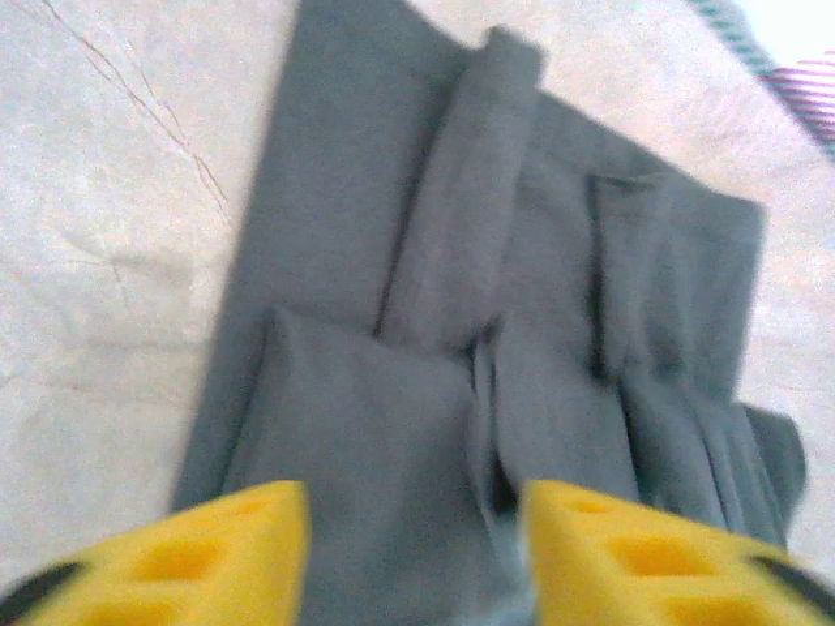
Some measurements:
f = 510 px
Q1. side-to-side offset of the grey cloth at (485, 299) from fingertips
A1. 3.1 cm right

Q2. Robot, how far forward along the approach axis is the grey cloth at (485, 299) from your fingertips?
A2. 12.7 cm

